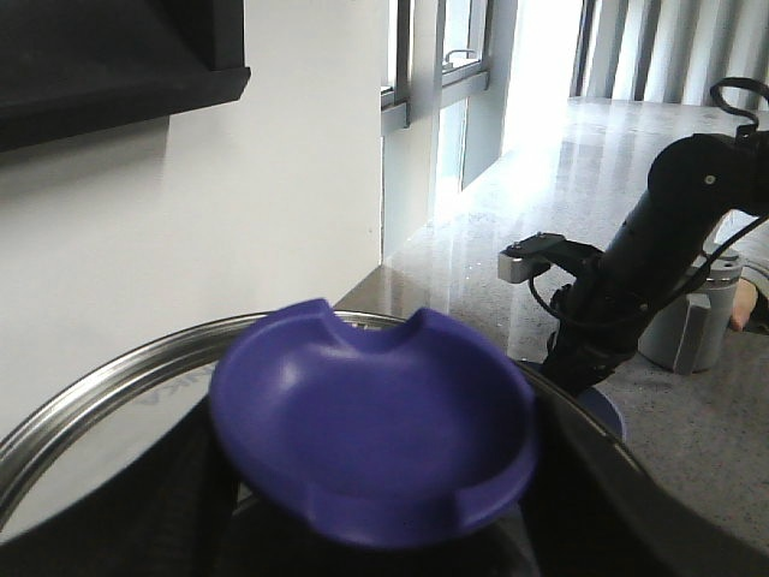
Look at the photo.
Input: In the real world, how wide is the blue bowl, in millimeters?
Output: 55
